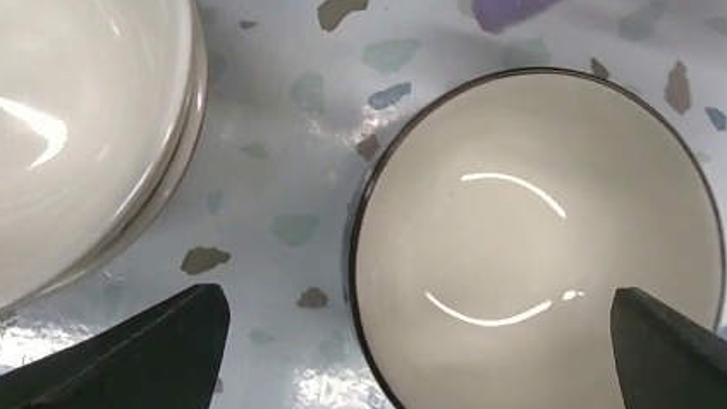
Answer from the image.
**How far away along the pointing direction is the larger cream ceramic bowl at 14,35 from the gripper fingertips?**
2.6 inches

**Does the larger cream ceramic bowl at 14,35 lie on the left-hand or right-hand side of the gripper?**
Left

